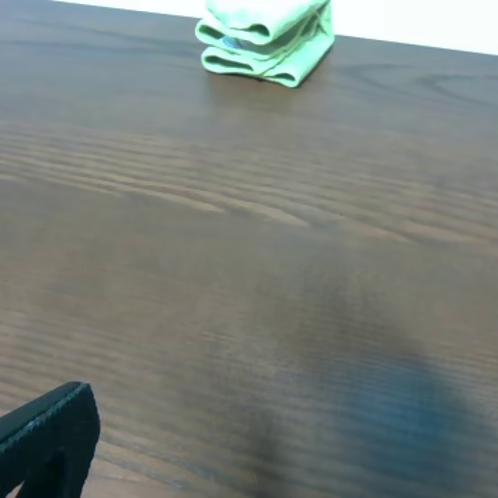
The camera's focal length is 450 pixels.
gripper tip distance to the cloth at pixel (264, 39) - 416 millimetres
